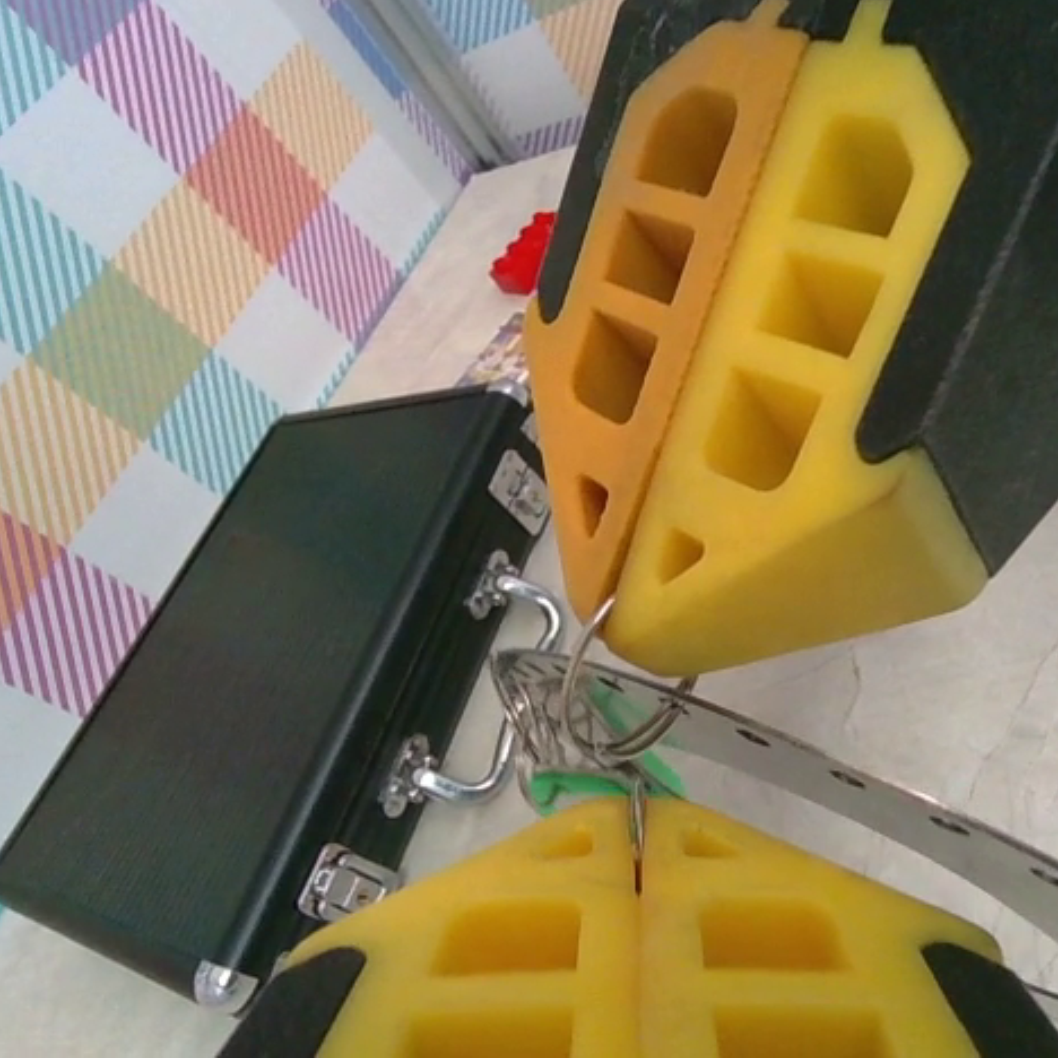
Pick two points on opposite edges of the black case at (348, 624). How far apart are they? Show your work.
Physical size ≈ 28.9 cm
Opposite edges: (130, 966), (498, 391)
Size in pixels = √((498 − 130)² + (966 − 391)²) = 683 px
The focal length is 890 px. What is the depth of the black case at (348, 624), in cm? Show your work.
Depth = focal length × physical size ÷ size in pixels = 890 × 28.9 ÷ 683 = 37.7 cm
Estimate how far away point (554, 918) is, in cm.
7.1
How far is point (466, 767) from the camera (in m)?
0.397
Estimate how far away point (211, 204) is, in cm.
65.7
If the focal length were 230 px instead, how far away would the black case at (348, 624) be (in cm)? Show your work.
Depth = focal length × physical size ÷ size in pixels = 230 × 28.9 ÷ 683 = 9.7 cm
